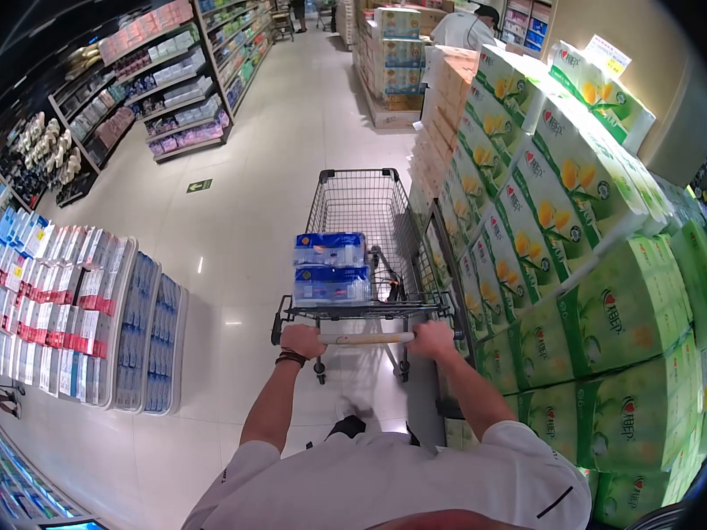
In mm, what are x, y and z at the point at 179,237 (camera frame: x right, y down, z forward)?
(-1469, -251, 1957)

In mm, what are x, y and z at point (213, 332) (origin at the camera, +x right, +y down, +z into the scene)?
(-939, 447, 1623)

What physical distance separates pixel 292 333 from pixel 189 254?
172.3 cm

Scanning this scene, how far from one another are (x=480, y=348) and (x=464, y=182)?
0.621 metres

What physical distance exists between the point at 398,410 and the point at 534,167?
1.394 meters

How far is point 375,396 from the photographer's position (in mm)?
1431

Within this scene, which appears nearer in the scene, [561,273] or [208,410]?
[561,273]

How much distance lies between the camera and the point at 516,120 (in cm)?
54.9

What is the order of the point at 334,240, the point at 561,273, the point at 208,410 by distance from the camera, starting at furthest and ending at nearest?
the point at 208,410 > the point at 334,240 > the point at 561,273

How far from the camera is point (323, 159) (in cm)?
244.0

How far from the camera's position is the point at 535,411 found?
0.514 metres

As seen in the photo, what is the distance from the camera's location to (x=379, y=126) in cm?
258.0

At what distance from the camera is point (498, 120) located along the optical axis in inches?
25.07

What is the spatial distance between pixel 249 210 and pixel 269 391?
194.8 cm

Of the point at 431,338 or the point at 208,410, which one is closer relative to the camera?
the point at 431,338

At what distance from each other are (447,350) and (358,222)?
2.961 feet

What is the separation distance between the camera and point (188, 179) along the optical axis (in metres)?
2.296

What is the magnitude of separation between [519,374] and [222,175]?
105.41 inches

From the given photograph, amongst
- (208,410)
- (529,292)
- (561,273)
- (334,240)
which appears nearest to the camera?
(561,273)

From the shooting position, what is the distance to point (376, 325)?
1625mm

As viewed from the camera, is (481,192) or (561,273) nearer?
(561,273)

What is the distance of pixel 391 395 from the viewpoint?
56.26 inches

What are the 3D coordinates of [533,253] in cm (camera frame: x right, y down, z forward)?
(45.8, -3.3, 58.3)
